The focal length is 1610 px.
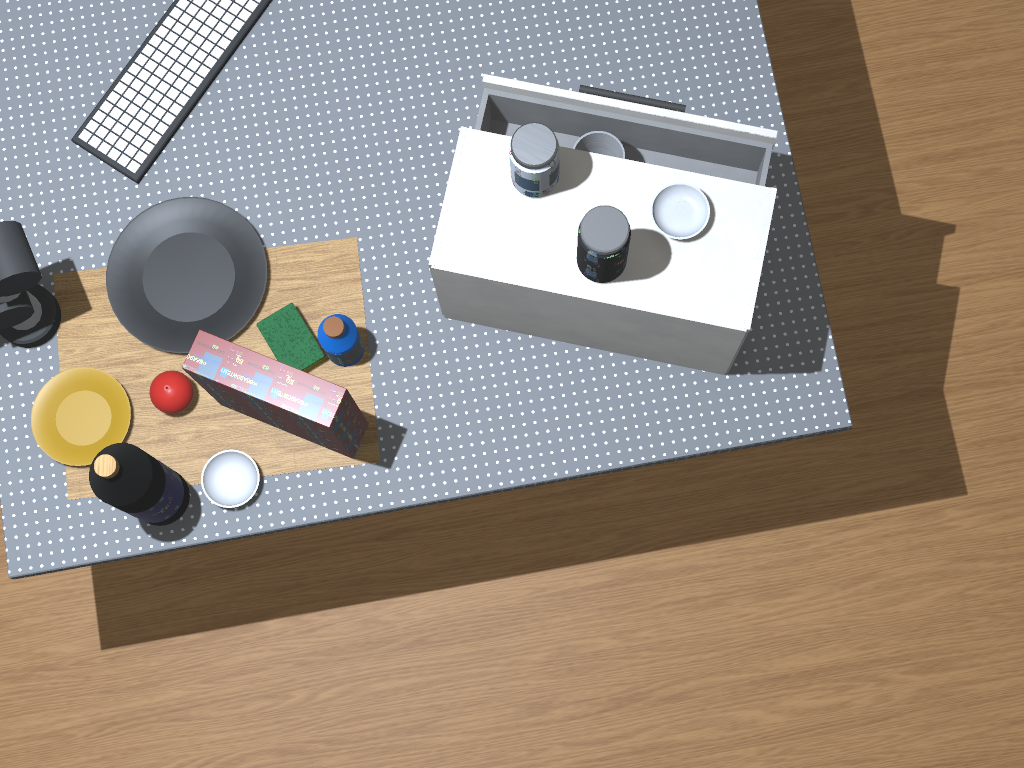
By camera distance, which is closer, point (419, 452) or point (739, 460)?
point (419, 452)

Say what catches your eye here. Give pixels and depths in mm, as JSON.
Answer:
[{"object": "keyboard", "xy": [165, 82], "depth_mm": 2567}, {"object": "bowl", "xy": [680, 210], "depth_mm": 2217}]

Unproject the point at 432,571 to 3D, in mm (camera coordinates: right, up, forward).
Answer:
(-150, -355, 3047)

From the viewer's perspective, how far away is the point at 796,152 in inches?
125.87

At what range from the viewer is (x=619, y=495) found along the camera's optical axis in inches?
120.76

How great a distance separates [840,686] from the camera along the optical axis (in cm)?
298.4

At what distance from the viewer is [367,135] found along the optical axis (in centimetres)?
255.5

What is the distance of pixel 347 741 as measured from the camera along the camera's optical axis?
2987mm

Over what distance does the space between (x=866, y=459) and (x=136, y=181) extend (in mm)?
1449

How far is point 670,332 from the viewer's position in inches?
89.68

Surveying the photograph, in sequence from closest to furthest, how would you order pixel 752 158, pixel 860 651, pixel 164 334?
1. pixel 752 158
2. pixel 164 334
3. pixel 860 651

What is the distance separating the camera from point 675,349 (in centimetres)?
237.0

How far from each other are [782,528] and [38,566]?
1.37 meters

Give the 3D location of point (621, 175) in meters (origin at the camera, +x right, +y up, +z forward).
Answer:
(0.152, 0.289, 2.234)

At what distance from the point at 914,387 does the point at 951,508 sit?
24.1cm

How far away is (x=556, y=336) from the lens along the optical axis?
2.45 metres

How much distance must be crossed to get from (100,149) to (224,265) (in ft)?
0.90

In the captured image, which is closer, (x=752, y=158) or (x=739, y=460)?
(x=752, y=158)
